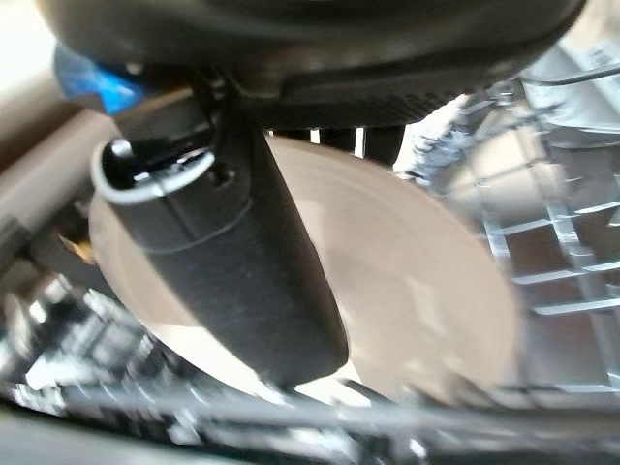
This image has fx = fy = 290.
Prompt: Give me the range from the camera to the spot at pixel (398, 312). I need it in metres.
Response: Roughly 0.132 metres from the viewpoint.

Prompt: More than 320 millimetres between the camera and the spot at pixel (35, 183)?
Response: no

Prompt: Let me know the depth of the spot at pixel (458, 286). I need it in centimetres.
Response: Somewhere near 12.0 centimetres.

